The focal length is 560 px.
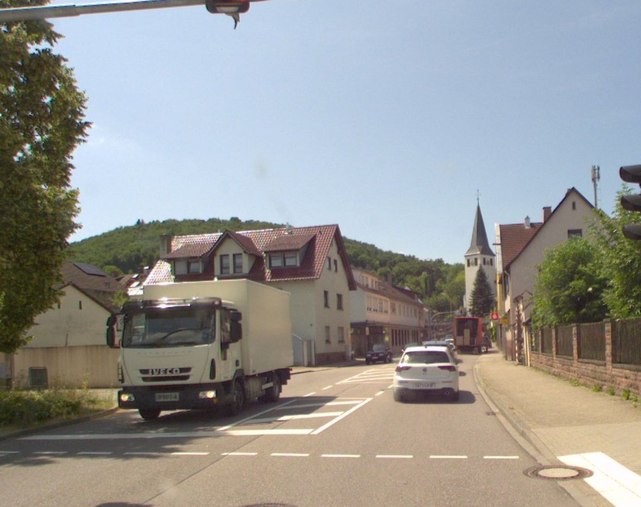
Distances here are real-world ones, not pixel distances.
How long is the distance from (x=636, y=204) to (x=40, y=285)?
12103 mm

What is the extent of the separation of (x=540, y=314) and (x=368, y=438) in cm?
1694

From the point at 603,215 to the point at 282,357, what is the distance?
928cm

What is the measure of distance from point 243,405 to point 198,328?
2.14 metres

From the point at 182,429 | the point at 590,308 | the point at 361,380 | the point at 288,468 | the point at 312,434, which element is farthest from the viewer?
the point at 361,380

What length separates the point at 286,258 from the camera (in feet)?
154

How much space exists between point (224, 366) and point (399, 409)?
404 cm

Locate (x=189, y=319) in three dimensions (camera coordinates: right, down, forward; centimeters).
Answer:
(-299, 161, 1399)

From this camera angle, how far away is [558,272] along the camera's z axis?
66.5 ft

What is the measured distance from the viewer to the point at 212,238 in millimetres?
53275

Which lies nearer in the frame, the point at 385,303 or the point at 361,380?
the point at 361,380

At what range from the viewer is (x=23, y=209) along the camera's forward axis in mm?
12264

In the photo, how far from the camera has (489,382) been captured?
18917 millimetres

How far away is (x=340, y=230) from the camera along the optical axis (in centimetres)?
5036

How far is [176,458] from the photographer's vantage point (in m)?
7.75

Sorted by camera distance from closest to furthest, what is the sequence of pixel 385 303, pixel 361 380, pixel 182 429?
pixel 182 429
pixel 361 380
pixel 385 303

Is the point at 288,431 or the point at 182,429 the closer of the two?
the point at 288,431

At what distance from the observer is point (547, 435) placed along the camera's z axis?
7.74 metres

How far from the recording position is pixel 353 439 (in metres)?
8.73

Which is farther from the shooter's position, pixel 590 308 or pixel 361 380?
pixel 361 380

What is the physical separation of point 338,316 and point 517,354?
1874cm

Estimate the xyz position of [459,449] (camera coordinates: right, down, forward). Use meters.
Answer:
(1.97, 2.73, 7.46)

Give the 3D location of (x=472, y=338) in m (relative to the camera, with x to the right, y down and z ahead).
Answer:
(17.13, 9.28, 60.31)
